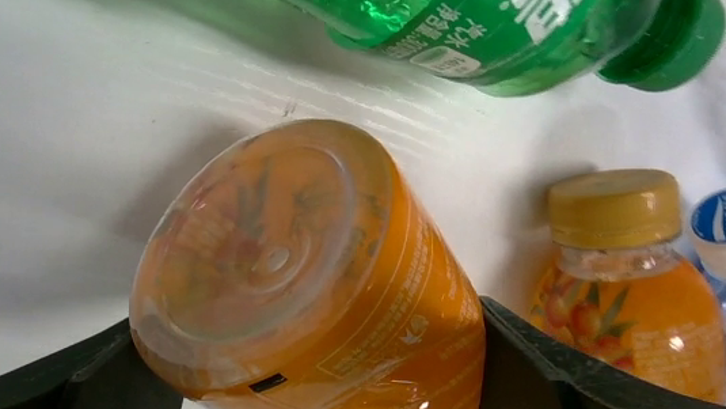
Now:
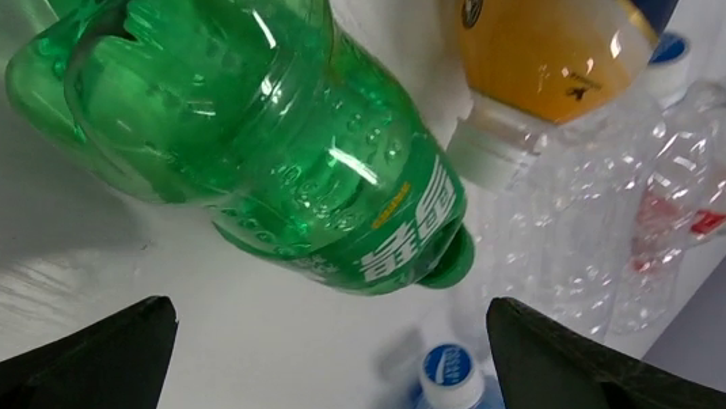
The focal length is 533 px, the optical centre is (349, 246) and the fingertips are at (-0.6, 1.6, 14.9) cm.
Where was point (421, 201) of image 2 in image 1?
out of view
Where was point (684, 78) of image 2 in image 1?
out of view
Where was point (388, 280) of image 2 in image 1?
[567, 36]
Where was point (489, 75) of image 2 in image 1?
out of view
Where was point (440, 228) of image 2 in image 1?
out of view
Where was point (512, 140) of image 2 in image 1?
out of view
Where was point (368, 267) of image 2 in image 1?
[526, 11]
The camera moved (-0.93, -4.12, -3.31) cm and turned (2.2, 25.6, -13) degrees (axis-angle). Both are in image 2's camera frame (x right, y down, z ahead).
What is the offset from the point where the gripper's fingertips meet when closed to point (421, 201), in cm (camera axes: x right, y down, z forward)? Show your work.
Match in image 1: out of view, so can't triangulate
Depth by eye ≈ 13.1 cm
Right of the camera = (x - centre x) * depth / focal length = (421 - 349) * 13.1 / 533 = 1.8 cm
Down from the camera = (y - centre y) * depth / focal length = (201 - 246) * 13.1 / 533 = -1.1 cm
From the fingertips = (right, down, depth) - fingertips = (1.8, -1.1, 13.1) - (-0.6, 1.6, 14.9) = (2.4, -2.7, -1.8) cm
Between the fingers? no
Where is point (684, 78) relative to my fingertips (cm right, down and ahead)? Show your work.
Match in image 1: out of view, so can't triangulate
Depth by eye ≈ 22.3 cm
Right of the camera ≈ 14.2 cm
Down from the camera ≈ -7.2 cm
From the fingertips = (right, down, depth) - fingertips = (14.2, -7.2, 22.3) - (-0.6, 1.6, 14.9) = (14.8, -8.8, 7.4) cm
Between the fingers? no
